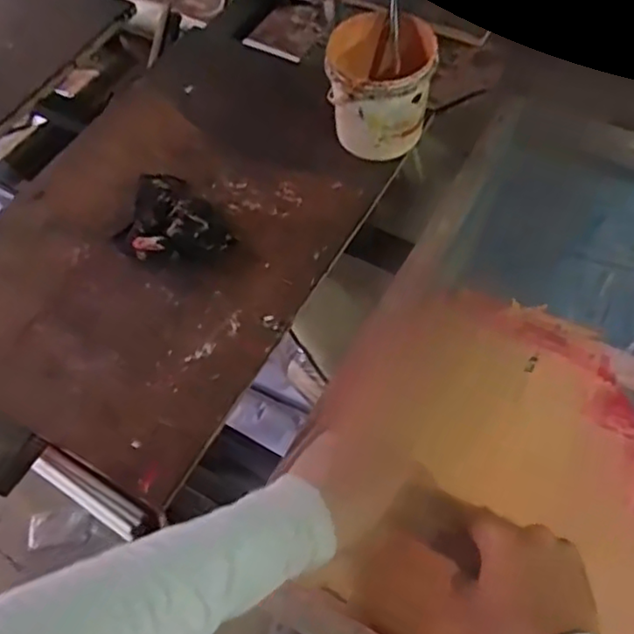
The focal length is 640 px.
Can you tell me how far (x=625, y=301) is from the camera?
0.686m

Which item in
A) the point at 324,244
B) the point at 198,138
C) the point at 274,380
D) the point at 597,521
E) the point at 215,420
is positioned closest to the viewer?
the point at 597,521

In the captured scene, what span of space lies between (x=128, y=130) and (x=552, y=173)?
53.8 centimetres

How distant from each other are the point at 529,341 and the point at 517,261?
3.86 inches

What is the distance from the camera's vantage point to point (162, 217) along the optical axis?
770 mm

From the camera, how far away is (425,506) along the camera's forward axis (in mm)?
491

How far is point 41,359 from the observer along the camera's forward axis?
2.211 feet

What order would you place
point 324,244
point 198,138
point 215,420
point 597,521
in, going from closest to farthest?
point 597,521, point 215,420, point 324,244, point 198,138

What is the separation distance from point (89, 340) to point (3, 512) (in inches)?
41.28

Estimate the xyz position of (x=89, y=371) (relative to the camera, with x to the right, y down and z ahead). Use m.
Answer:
(-0.238, 0.057, 0.673)

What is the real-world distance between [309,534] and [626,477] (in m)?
0.332

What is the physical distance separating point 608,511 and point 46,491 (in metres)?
1.306

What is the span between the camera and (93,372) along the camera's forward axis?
0.673m

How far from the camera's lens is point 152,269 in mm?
743

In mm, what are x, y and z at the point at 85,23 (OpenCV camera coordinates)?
(-402, -509, 1116)

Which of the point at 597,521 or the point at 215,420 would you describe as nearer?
the point at 597,521

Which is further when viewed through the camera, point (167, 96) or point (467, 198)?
point (167, 96)

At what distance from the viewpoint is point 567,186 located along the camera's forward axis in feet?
2.467

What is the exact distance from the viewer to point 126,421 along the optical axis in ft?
2.131

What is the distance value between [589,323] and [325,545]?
0.397 meters

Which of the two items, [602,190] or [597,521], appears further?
[602,190]

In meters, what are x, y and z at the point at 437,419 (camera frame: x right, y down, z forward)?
(0.119, 0.101, 0.628)

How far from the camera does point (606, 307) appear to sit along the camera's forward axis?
68.5cm
